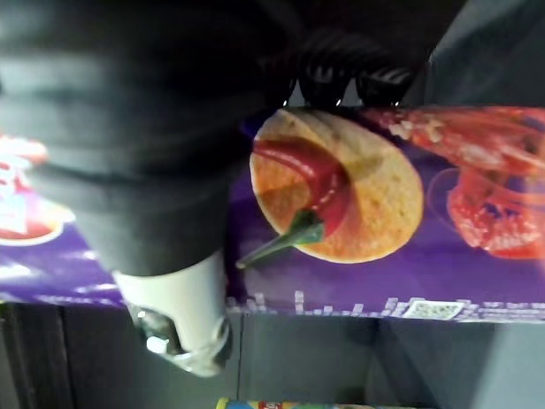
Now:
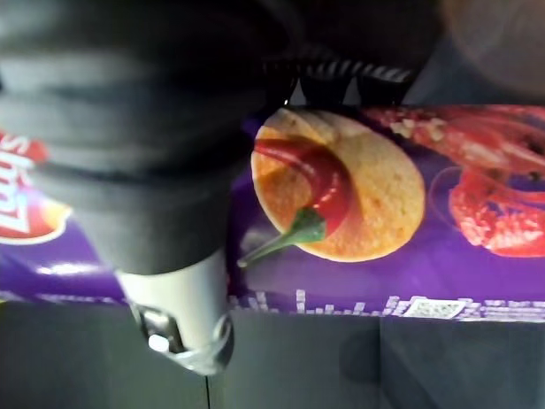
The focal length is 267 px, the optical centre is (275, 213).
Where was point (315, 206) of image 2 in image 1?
moved
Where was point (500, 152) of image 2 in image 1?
moved
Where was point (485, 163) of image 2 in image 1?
moved
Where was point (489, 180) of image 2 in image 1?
moved
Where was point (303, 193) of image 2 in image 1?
moved
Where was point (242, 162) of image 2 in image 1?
on the gripper
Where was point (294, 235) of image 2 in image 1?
moved
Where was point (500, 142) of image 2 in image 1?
moved
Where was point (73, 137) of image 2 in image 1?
on the gripper
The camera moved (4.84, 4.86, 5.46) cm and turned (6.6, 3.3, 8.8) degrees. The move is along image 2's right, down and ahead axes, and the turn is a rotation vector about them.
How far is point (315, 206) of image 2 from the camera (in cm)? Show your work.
In image 1: it moved, so can't triangulate
Estimated depth ~ 7.5 cm
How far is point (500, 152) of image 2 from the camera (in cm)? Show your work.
In image 1: it moved, so can't triangulate
Estimated depth ~ 7.5 cm
